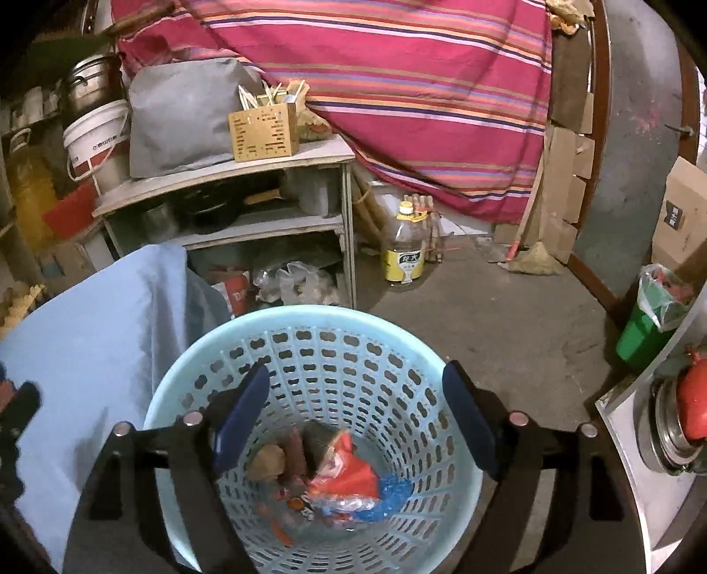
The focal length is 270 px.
The estimated width of the oil bottle at (403,242) is 0.153 m.
Along the camera's viewing axis, the pale blue perforated basket is 0.280 m out.
In the real scene, the pale blue perforated basket at (342,367) and the oil bottle at (403,242) are separated by 0.720 m, point to point.
